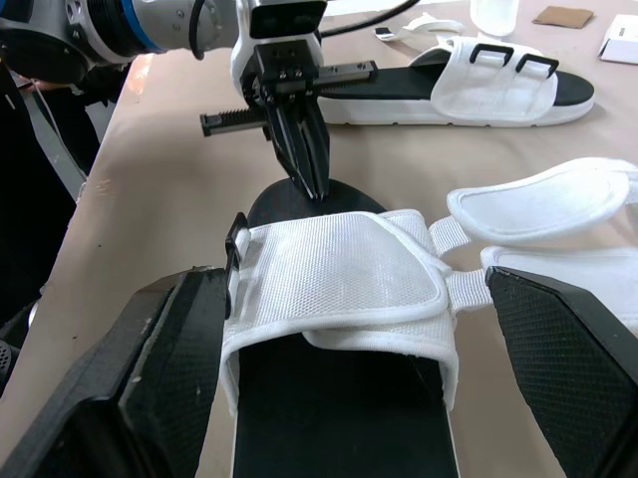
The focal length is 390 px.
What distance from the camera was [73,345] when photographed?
21.7 centimetres

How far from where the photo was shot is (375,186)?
0.980 ft

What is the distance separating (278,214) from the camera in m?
0.225

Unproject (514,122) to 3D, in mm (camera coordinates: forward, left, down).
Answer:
(339, -170, -102)

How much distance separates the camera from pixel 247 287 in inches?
5.96

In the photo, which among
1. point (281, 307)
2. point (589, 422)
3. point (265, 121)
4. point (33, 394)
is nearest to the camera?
point (589, 422)

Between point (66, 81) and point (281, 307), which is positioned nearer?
point (281, 307)

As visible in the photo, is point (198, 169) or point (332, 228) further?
point (198, 169)

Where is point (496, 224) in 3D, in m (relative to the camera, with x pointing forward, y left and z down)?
(0.193, -0.088, -0.007)

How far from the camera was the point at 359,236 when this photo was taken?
6.90 inches

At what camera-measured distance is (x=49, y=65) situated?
0.301 metres

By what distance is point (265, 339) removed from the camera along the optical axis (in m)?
0.133

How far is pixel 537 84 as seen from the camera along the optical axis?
318 millimetres

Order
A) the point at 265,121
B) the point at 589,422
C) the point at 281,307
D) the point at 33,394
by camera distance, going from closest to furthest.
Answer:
the point at 589,422 → the point at 281,307 → the point at 33,394 → the point at 265,121

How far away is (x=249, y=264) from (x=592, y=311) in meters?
0.123

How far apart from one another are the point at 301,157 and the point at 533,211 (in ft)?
0.437

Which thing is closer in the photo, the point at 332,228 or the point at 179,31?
the point at 332,228

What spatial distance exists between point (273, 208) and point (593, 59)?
442mm

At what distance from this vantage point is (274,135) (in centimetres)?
25.0

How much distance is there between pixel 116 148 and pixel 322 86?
0.706 feet

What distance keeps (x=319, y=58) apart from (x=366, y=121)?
102 mm

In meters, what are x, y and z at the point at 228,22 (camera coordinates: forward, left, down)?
(0.288, 0.068, -0.161)

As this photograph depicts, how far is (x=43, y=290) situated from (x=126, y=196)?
92mm
